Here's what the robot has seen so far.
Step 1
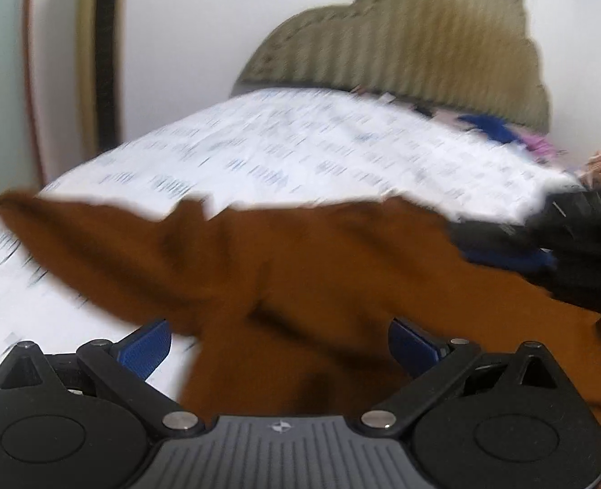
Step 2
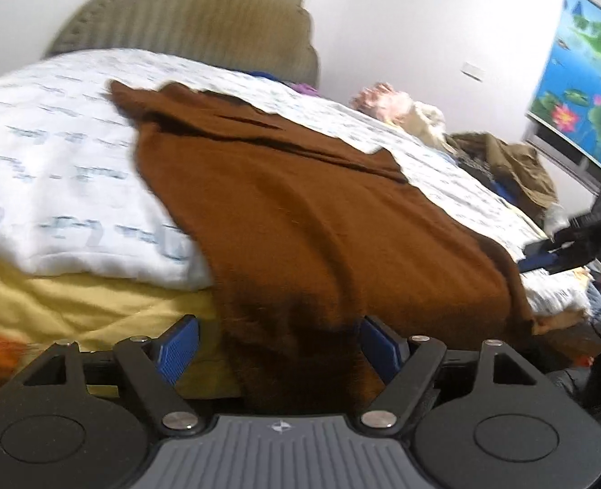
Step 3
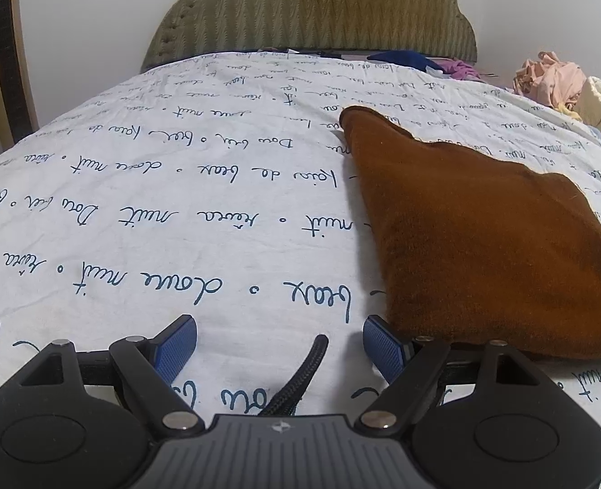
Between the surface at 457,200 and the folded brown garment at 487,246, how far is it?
0.046 meters
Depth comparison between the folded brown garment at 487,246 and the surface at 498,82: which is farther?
the surface at 498,82
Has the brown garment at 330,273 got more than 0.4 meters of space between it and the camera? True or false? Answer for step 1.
false
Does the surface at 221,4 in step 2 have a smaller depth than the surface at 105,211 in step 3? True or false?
false
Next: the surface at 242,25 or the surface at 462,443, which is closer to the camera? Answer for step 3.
the surface at 462,443
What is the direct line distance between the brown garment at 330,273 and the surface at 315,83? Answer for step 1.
1.067 meters
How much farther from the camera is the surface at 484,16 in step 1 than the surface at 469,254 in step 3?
1.034 meters
